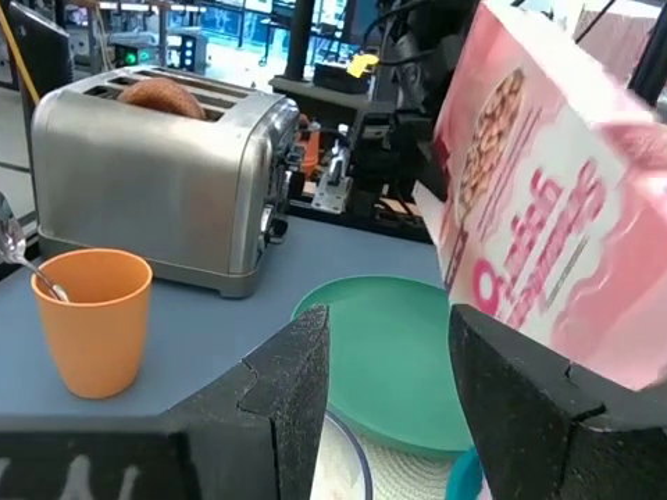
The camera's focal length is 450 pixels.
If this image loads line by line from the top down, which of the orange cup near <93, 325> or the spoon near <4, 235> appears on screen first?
The spoon
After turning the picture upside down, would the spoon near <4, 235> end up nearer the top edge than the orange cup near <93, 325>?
No
